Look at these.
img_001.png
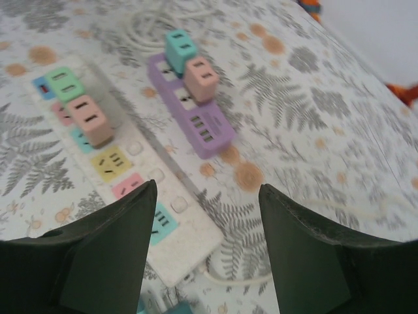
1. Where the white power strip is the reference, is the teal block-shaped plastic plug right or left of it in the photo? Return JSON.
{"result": "left"}
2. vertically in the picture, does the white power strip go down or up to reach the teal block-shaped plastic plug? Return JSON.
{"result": "up"}
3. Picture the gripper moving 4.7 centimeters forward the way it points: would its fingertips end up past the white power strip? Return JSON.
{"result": true}
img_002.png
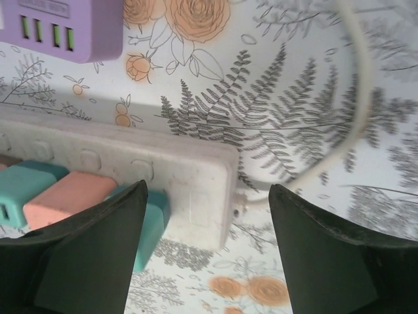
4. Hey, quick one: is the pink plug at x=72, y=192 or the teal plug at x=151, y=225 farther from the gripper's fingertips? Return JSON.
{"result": "pink plug"}
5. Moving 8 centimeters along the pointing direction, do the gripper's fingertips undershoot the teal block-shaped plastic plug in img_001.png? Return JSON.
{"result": true}
